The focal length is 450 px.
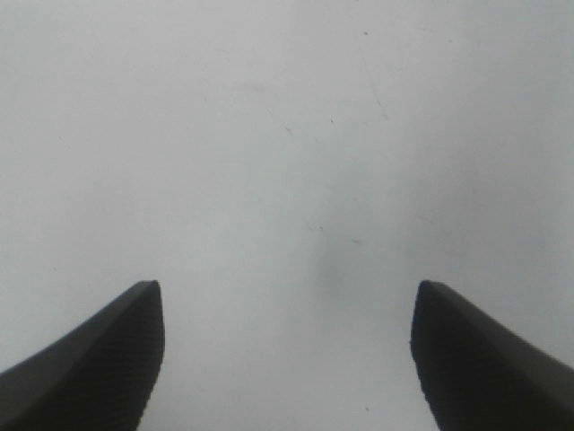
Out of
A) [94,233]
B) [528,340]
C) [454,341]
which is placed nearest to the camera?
[454,341]

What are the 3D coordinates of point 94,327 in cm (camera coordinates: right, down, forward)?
(-3.8, 2.6, 9.0)

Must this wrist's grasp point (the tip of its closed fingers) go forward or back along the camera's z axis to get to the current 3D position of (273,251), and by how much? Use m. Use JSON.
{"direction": "forward", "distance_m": 0.151}

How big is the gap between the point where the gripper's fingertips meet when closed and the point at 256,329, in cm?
15.6

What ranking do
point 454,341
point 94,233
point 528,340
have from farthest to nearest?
1. point 94,233
2. point 528,340
3. point 454,341

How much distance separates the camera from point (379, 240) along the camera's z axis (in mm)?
267

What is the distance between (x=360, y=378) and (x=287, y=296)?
62 mm

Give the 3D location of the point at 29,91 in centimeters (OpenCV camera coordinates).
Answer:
(-16.7, -6.9, 29.4)

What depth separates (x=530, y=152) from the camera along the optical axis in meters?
0.266

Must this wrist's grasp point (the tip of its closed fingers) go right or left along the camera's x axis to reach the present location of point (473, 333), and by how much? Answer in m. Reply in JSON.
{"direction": "right", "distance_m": 0.037}

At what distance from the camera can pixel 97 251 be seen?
11.00 inches

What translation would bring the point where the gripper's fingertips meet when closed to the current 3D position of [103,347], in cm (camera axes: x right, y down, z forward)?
(-3.5, -0.3, -3.5)

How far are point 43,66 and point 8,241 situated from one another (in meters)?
0.115

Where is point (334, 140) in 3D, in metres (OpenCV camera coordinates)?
(0.030, -0.035, 0.276)

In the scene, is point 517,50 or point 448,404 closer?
point 448,404

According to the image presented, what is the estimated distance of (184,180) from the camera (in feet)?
0.919

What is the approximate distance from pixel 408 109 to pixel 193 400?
216 mm

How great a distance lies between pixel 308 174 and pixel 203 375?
0.444 feet

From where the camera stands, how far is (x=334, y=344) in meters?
0.264

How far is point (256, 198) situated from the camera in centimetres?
27.5

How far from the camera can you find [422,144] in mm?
271

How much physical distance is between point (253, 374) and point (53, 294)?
13.3cm

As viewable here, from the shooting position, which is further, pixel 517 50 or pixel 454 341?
pixel 517 50

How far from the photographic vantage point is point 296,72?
282mm

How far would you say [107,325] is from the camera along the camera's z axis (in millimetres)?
91

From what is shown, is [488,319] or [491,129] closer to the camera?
[488,319]

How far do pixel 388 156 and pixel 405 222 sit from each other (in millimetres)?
41
